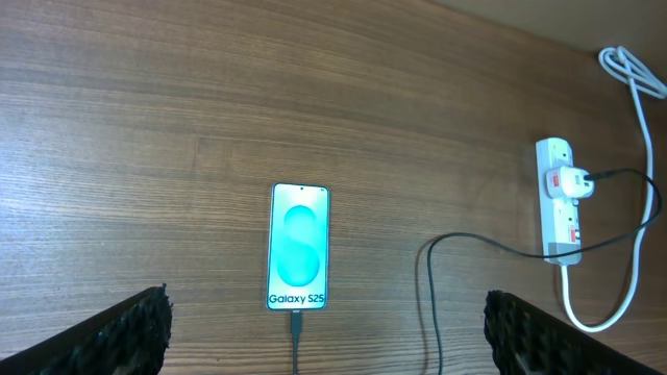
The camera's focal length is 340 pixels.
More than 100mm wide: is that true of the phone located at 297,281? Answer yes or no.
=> no
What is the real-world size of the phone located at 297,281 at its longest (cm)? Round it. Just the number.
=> 14
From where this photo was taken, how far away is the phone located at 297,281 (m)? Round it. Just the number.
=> 0.39
